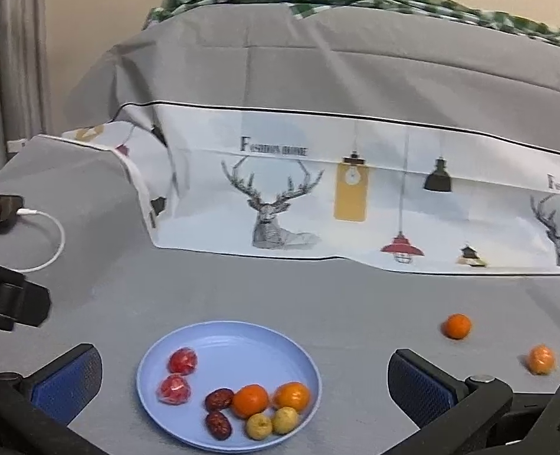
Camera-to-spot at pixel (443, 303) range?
66.0 cm
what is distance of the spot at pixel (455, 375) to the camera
51.5 cm
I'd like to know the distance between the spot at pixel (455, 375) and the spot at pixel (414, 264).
27.8 cm
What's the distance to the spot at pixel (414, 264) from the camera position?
76.4 cm
